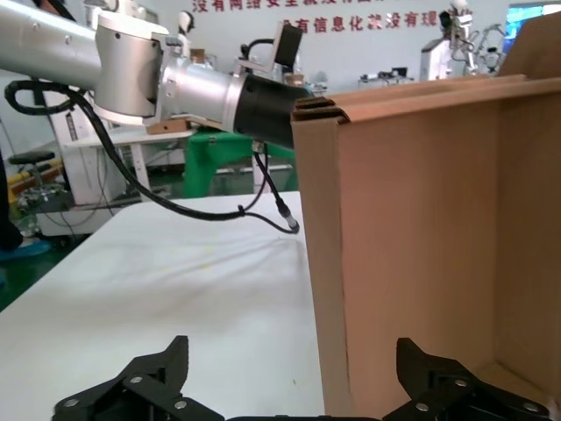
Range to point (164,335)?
436 millimeters.

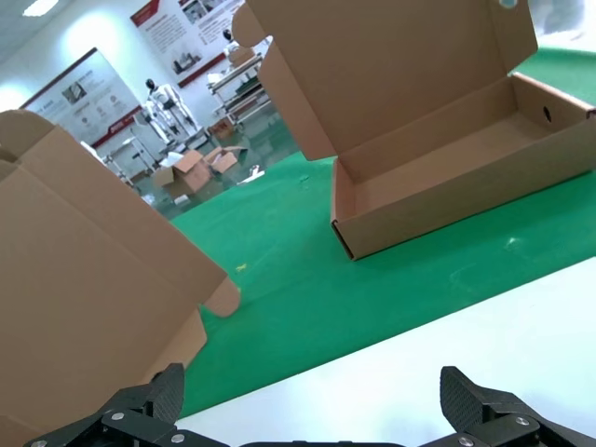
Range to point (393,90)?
450 millimeters.

